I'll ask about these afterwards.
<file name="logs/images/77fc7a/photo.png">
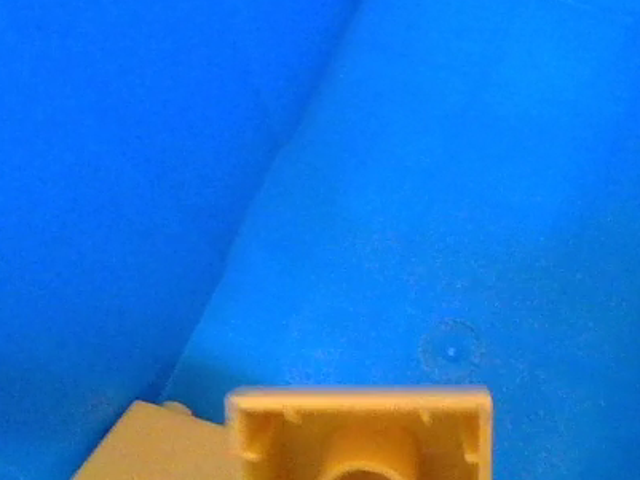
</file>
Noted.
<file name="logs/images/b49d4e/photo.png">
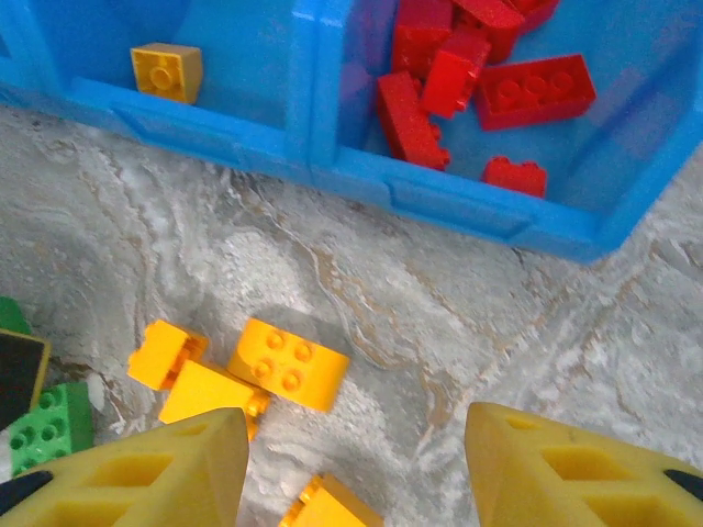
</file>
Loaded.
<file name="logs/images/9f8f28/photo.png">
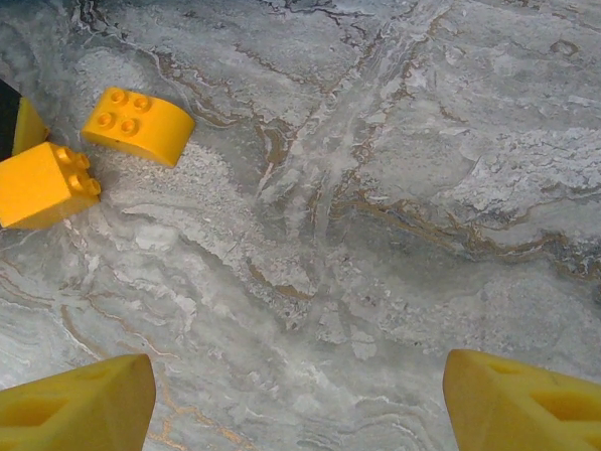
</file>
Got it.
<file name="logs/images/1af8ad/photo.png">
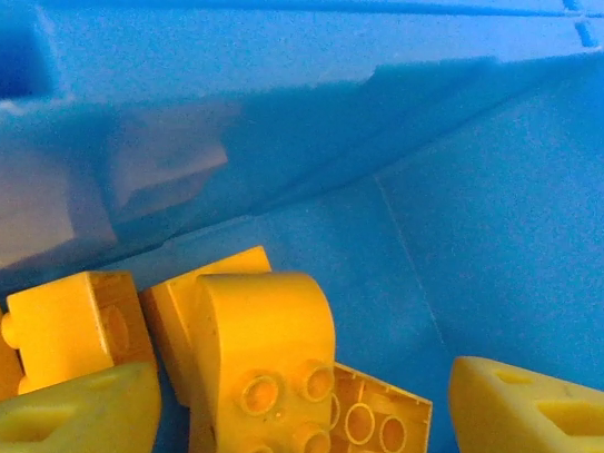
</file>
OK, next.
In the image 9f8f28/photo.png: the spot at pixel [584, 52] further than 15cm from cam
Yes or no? Yes
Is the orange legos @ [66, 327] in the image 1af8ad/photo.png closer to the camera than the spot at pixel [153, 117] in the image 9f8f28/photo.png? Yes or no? Yes
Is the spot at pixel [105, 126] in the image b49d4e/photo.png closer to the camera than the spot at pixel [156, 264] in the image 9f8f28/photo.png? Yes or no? No
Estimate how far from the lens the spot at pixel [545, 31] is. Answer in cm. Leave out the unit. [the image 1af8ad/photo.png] 9.8
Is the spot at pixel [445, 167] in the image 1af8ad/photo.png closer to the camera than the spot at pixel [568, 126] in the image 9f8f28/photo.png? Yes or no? Yes
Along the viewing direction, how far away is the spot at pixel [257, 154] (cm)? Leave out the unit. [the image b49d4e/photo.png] 21.9
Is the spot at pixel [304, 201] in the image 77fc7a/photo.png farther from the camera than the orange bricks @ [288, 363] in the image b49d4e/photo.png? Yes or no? No
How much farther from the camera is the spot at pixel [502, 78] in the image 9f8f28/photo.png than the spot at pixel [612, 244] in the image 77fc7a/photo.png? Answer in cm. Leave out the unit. 7.0
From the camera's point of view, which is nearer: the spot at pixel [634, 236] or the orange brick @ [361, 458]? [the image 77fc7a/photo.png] orange brick @ [361, 458]
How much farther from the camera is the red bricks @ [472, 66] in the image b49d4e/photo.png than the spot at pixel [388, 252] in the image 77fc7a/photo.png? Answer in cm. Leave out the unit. 5.3
